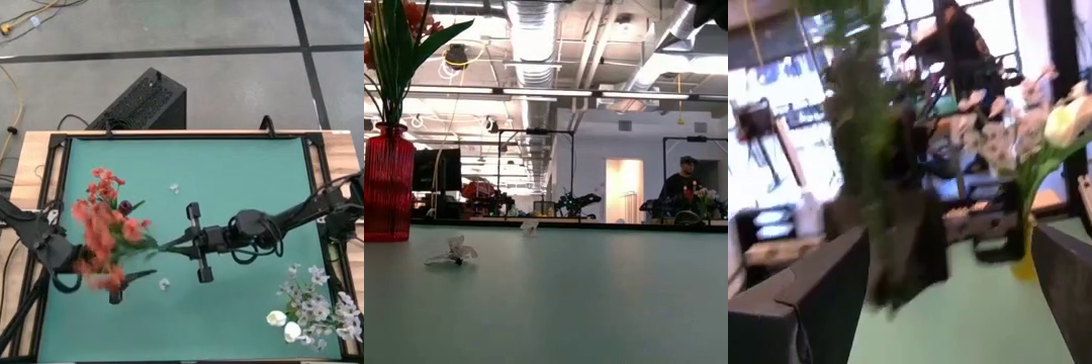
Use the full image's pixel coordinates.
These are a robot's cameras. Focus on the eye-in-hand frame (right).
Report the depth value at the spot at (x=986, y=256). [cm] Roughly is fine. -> 22 centimetres
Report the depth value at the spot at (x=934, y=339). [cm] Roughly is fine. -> 48 centimetres
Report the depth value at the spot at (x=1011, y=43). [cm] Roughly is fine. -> 364 centimetres
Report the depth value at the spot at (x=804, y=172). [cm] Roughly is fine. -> 400 centimetres
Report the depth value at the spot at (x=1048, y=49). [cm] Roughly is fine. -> 51 centimetres
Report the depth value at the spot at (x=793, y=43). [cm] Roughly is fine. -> 418 centimetres
